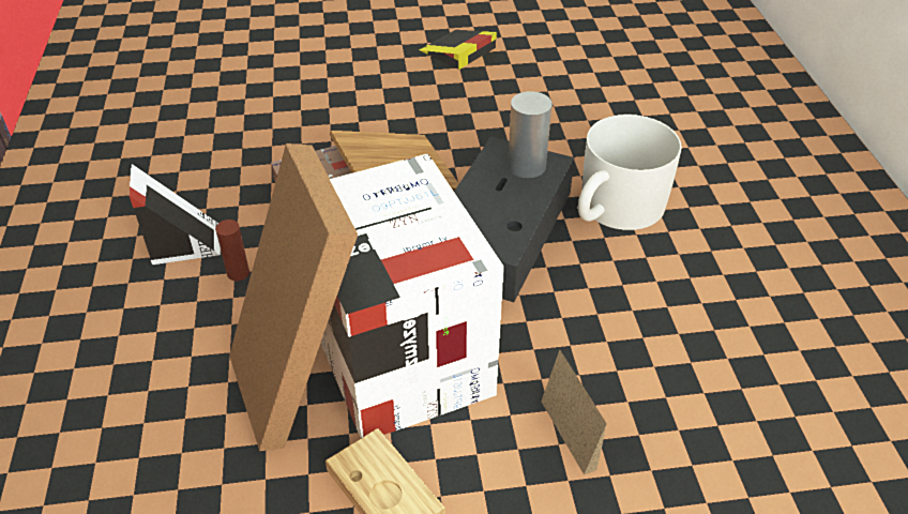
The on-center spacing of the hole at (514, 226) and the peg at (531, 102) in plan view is 0.08 m.
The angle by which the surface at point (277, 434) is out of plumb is 0 deg.
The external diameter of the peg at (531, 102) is 0.03 m.
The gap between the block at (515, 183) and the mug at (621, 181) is 0.01 m.
